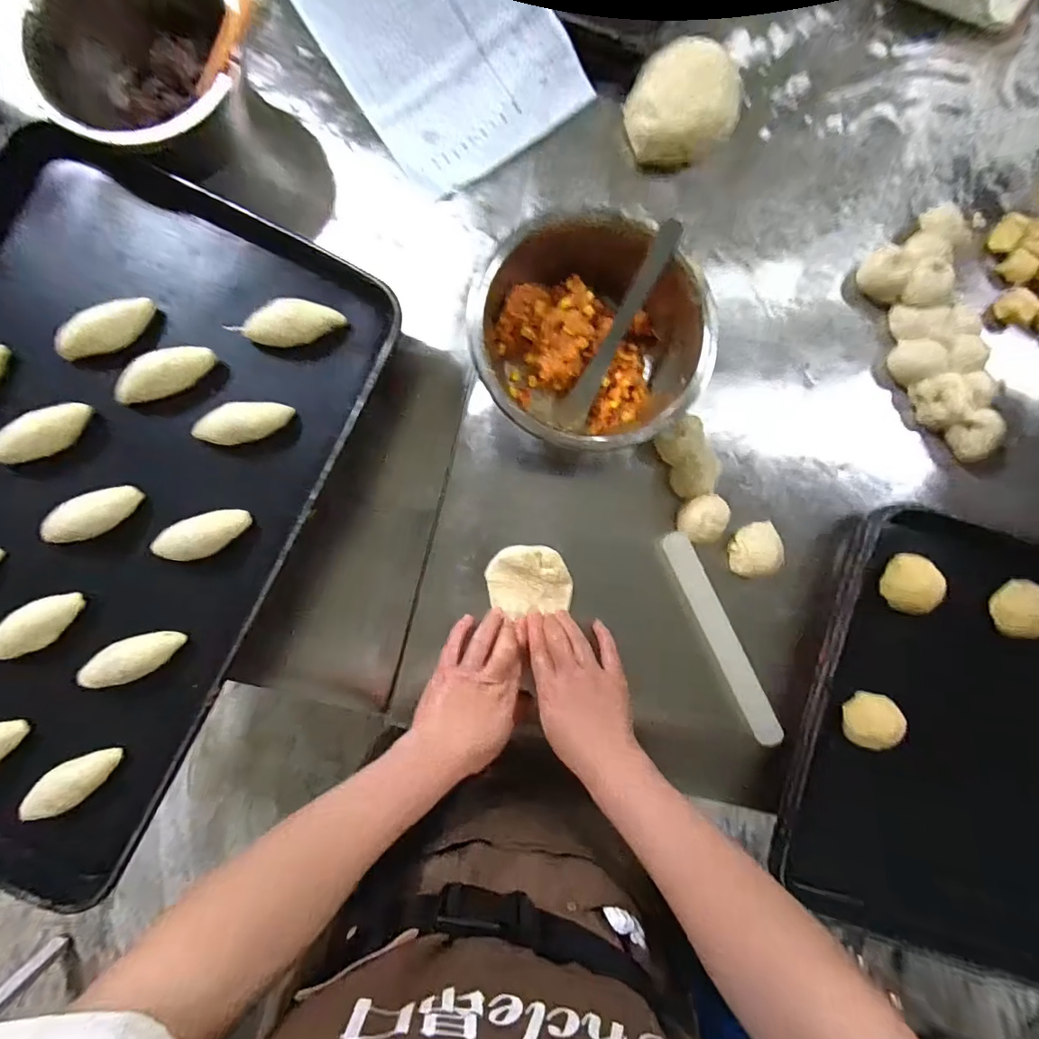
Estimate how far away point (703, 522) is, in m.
0.492
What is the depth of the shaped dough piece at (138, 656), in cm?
42.9
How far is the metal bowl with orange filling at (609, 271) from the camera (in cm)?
47.1
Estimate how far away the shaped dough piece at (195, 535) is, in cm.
45.2
